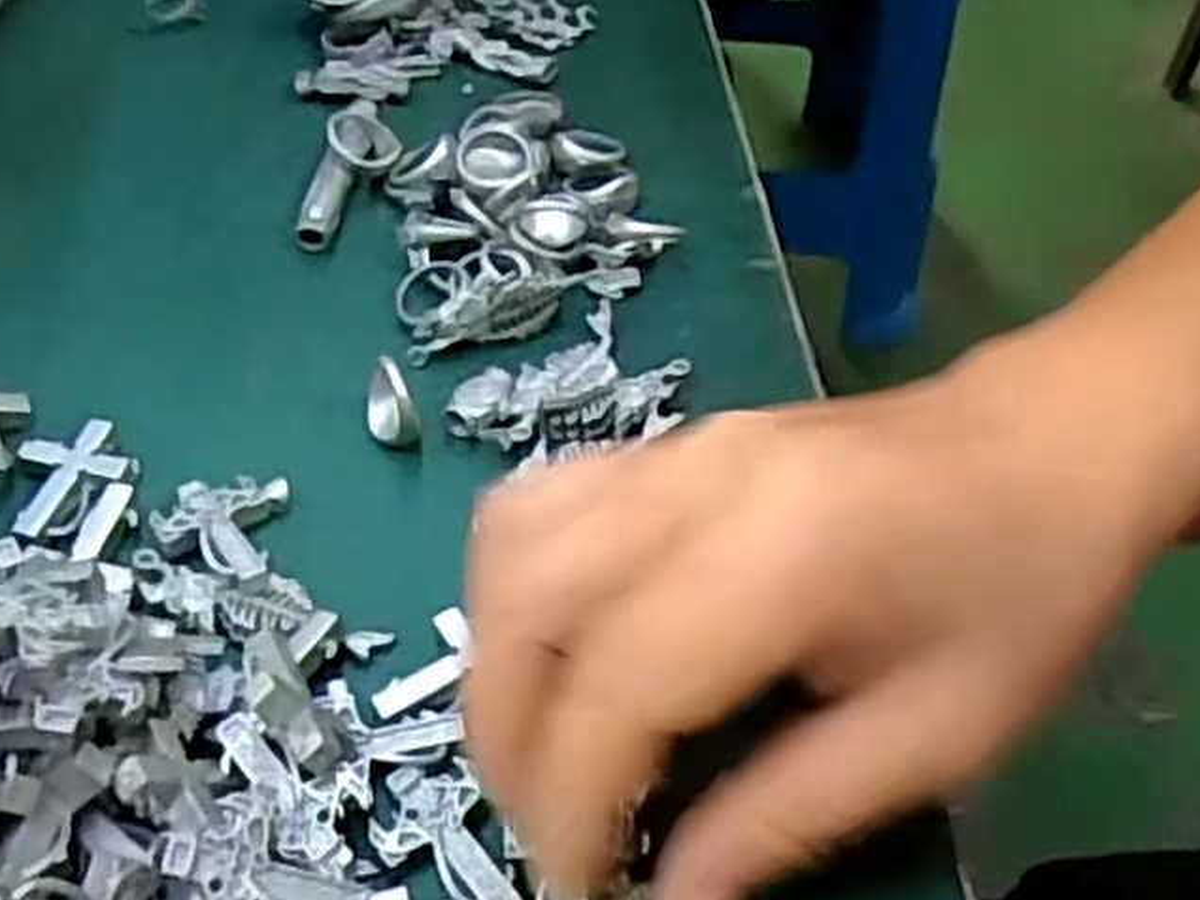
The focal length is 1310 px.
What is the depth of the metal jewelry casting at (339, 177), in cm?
37.9
